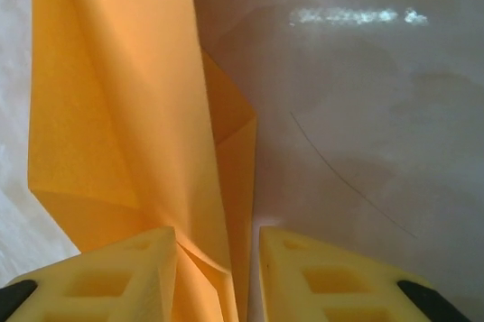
Input: Quick check: fingertips to the thin orange-yellow paper sheet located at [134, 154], along the approach axis, how far? Roughly is fine.
Output: ~0.03 m.
Input: In the eye-in-hand camera, how far vertically is the thin orange-yellow paper sheet from the gripper's approach line? Roughly is fine.
Output: 0.01 m up.
Input: The gripper must shift which way to line up with the thin orange-yellow paper sheet, left or right?
Output: Left.
